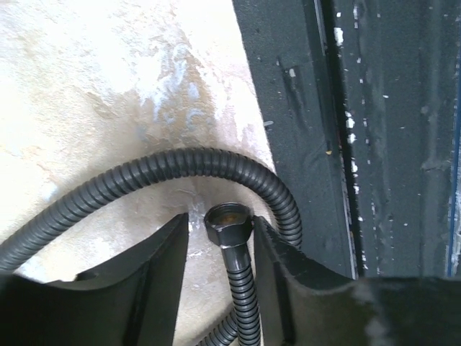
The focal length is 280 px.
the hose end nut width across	2.4 cm
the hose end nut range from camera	14.0 cm
